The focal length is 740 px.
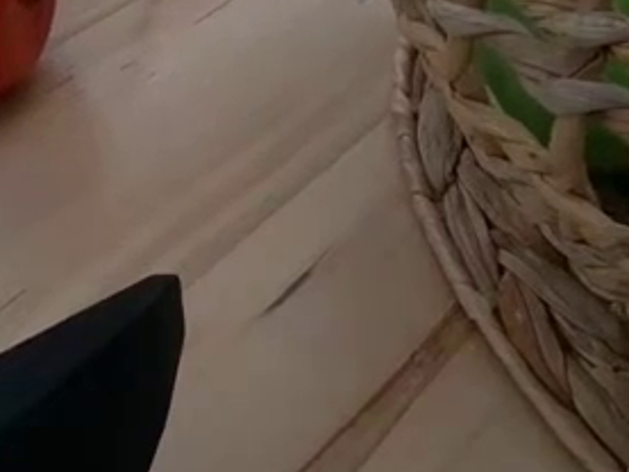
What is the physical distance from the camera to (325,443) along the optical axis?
17.5 cm

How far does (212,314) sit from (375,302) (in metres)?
0.04

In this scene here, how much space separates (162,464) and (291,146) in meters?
0.10

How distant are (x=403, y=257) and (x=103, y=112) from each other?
110mm

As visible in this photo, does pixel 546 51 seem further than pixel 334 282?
No

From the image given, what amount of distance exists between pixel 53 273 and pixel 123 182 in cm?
3.5

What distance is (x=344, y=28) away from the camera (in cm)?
26.8

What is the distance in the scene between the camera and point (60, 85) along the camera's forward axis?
24.9 cm

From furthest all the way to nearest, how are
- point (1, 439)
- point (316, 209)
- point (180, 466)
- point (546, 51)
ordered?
point (316, 209), point (180, 466), point (546, 51), point (1, 439)

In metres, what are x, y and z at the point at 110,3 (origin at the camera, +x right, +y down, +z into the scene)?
(-0.076, -0.088, 0.276)

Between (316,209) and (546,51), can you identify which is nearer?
(546,51)

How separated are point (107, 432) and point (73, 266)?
0.13 m

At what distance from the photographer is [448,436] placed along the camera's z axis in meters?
0.18

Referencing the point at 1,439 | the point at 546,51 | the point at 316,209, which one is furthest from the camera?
the point at 316,209

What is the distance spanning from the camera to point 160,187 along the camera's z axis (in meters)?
0.22

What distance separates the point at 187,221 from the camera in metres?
0.21

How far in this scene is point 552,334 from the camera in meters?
0.19

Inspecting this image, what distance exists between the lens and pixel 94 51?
0.851 ft

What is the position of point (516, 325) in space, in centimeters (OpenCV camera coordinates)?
(5.3, 2.3, 19.1)

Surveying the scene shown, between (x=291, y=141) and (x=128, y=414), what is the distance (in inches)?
6.05

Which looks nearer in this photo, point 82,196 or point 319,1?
point 82,196

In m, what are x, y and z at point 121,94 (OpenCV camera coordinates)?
(-0.064, -0.048, 0.247)

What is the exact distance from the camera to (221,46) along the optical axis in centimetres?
26.1
